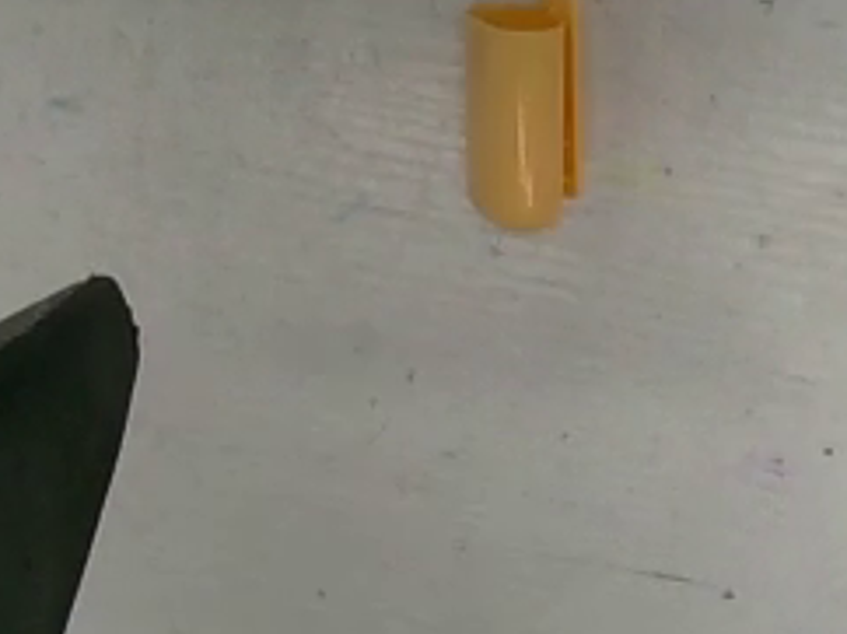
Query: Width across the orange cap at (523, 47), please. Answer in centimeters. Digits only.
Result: 2
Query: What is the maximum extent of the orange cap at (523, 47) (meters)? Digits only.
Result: 0.04
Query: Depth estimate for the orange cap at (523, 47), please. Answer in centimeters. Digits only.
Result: 24
